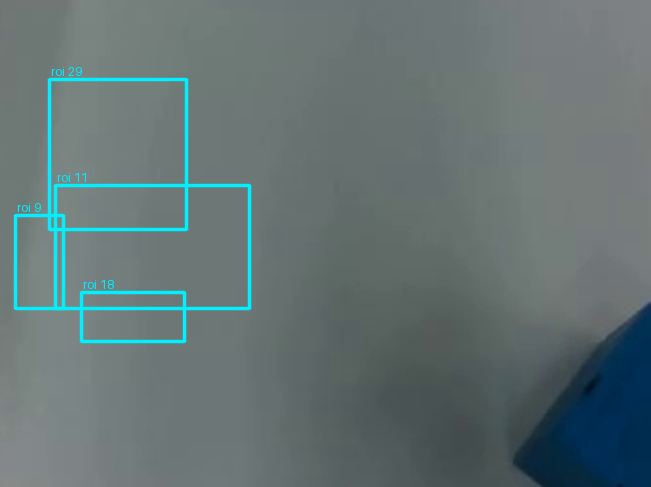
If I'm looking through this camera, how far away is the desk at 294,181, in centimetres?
Roughly 38.9 cm from the viewpoint.
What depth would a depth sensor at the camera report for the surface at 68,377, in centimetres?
That's 36.5 cm.
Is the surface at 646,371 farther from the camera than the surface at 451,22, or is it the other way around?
The surface at 451,22 is farther.
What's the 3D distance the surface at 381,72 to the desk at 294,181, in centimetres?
Just about 4.9 cm.
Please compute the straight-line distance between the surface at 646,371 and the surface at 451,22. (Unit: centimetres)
Looks like 14.6 cm.
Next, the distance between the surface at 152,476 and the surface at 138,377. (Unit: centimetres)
Around 3.1 cm, point to point.
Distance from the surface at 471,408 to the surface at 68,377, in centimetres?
12.5 cm or so.
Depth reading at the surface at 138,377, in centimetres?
Estimated at 36.6 cm.
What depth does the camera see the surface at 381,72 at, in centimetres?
Its depth is about 40.2 cm.
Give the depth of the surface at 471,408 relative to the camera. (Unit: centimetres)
I'd say 36.8 cm.
